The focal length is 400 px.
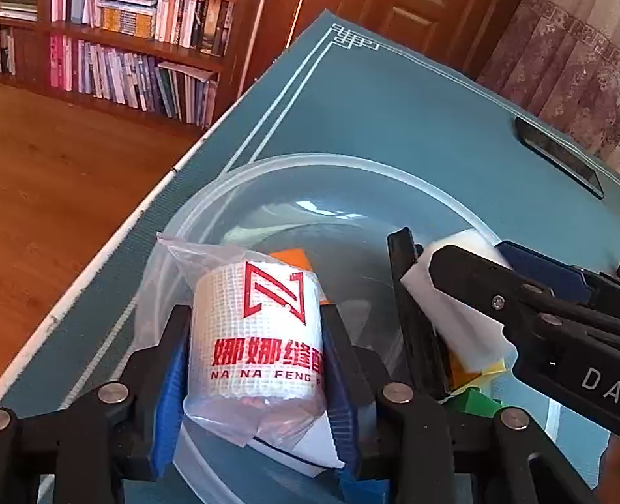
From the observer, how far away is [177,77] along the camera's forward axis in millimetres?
1271

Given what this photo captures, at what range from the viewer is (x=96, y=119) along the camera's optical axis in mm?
1287

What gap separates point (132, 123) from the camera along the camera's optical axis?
1.332m

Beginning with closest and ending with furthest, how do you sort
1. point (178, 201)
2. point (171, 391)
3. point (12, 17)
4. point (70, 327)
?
1. point (171, 391)
2. point (70, 327)
3. point (178, 201)
4. point (12, 17)

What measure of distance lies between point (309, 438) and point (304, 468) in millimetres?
28

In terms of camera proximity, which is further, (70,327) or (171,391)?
(70,327)

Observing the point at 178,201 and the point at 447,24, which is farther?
the point at 447,24

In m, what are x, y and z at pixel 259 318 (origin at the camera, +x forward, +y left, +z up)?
(0.095, 0.012, -0.016)

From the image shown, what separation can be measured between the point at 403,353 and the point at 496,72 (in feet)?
3.586

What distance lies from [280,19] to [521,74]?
837 millimetres

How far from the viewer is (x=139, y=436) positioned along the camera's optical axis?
0.217ft

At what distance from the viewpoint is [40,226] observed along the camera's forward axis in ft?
3.040

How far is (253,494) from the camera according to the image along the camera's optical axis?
138 millimetres

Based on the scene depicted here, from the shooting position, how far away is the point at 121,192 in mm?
1112

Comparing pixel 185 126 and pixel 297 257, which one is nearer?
pixel 297 257

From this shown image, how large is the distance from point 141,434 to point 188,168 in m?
0.210

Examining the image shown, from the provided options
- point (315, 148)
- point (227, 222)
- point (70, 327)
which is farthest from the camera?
point (315, 148)

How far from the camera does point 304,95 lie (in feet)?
1.161

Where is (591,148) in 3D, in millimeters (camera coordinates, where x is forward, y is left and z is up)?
(796, -716, 228)

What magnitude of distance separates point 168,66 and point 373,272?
4.329 feet

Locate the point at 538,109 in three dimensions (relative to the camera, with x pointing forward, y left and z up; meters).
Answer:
(0.831, -0.580, 0.329)

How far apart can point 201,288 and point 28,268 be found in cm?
100.5

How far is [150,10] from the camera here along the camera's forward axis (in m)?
1.105
